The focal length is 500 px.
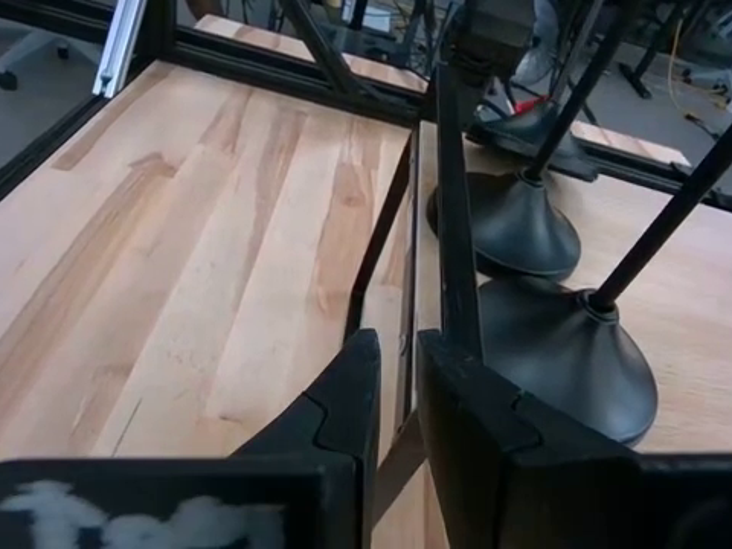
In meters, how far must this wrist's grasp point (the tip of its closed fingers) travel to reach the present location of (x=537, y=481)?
0.057

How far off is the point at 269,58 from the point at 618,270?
1.831 ft

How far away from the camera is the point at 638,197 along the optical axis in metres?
0.278

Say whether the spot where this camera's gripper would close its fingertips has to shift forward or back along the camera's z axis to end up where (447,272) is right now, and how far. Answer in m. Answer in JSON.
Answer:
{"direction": "forward", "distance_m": 0.026}

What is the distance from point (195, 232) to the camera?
381 millimetres

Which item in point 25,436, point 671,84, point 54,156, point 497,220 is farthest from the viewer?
point 671,84

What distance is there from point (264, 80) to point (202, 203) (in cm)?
24.0

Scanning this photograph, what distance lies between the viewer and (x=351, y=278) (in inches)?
15.30

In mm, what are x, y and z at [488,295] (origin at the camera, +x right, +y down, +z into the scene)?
(41, 7, 168)

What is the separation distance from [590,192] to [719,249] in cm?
7.1

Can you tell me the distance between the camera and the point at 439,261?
5.49 inches

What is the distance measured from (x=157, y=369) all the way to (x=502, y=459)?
269 millimetres

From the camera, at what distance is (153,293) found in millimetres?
329

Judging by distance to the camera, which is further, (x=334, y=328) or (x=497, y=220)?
(x=334, y=328)

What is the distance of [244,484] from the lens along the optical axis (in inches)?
1.39

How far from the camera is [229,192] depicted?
0.425m

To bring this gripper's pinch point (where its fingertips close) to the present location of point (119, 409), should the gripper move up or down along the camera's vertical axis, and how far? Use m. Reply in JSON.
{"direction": "down", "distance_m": 0.055}

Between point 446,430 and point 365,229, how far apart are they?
358 mm

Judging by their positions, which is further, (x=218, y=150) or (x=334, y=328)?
(x=218, y=150)

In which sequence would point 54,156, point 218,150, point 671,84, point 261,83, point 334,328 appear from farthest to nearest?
point 671,84 > point 261,83 > point 218,150 > point 54,156 > point 334,328

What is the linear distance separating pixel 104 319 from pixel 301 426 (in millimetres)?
285

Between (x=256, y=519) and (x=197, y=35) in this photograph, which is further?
(x=197, y=35)

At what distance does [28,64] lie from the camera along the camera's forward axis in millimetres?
1946

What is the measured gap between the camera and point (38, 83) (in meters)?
1.868

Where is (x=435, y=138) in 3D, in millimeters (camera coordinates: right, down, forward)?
(29, -57, 210)

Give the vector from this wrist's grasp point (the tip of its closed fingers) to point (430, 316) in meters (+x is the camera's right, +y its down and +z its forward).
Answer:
(0.007, -0.008, 0.022)

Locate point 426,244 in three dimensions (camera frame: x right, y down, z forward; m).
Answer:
(0.019, -0.009, 0.157)
